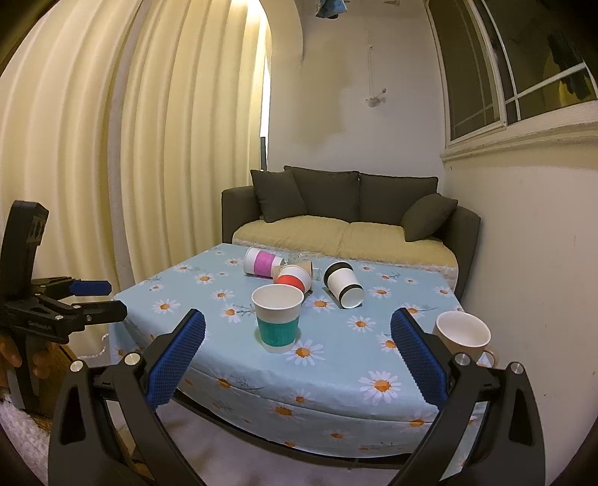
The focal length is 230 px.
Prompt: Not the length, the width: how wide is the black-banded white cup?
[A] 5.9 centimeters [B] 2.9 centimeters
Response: [A] 5.9 centimeters

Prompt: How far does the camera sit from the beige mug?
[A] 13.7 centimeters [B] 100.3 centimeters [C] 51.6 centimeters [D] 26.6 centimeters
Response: [D] 26.6 centimeters

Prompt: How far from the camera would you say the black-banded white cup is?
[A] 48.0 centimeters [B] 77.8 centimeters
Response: [A] 48.0 centimeters

